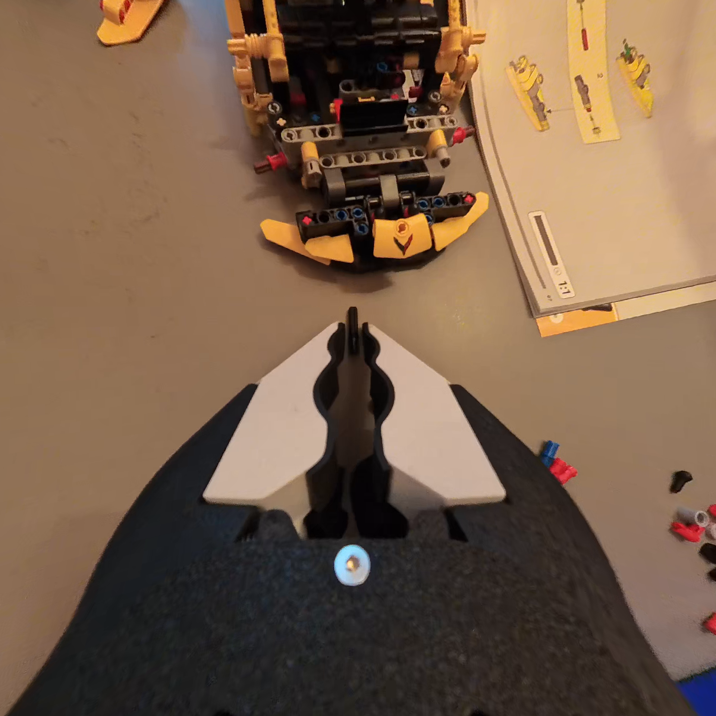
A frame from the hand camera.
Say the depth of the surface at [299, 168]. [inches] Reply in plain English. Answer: In this image, the depth of the surface at [299, 168] is roughly 6.1 inches.
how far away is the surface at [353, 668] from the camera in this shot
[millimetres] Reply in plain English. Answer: In this image, the depth of the surface at [353, 668] is roughly 40 millimetres.
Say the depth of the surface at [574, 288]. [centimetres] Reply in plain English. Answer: Relative to the camera, the surface at [574, 288] sits at a depth of 17.1 centimetres.
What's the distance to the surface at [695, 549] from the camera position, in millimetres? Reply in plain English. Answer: The distance between the lens and the surface at [695, 549] is 153 millimetres.
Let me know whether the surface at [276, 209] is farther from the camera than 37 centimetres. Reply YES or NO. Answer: NO
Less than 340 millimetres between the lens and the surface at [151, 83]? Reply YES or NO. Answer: YES
